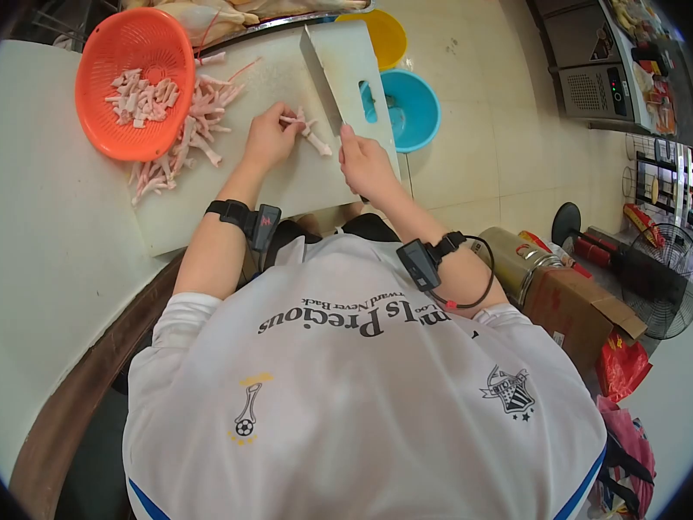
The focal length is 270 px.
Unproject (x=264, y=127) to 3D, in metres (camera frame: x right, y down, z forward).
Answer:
(-0.131, -0.213, 0.376)

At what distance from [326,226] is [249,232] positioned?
3.067ft

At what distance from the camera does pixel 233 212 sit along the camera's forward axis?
0.343 metres

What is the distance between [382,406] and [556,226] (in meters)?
2.342

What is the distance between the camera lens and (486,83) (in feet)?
3.926

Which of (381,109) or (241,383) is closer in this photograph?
(241,383)

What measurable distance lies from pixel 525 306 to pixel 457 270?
1042mm

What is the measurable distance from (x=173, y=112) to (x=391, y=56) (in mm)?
895

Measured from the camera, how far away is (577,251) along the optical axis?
1.634 meters

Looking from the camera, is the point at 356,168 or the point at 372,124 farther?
the point at 372,124

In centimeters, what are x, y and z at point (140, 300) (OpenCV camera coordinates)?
(-43.9, 8.5, 43.5)

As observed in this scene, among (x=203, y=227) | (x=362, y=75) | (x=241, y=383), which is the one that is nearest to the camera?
(x=241, y=383)

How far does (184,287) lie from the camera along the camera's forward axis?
307 millimetres

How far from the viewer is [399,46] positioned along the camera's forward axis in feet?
2.605

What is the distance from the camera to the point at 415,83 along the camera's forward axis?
92.0 cm

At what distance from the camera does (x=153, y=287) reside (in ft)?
1.614

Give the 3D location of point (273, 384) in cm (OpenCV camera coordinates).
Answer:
(-5.7, 9.8, 18.7)

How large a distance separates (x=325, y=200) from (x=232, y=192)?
200 millimetres

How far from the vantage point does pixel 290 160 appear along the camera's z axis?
47.9 cm

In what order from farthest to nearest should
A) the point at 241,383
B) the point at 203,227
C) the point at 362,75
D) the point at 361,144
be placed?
1. the point at 362,75
2. the point at 361,144
3. the point at 203,227
4. the point at 241,383

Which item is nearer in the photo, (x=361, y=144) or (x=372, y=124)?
(x=361, y=144)

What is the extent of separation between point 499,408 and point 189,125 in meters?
0.602

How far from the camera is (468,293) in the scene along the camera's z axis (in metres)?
0.345
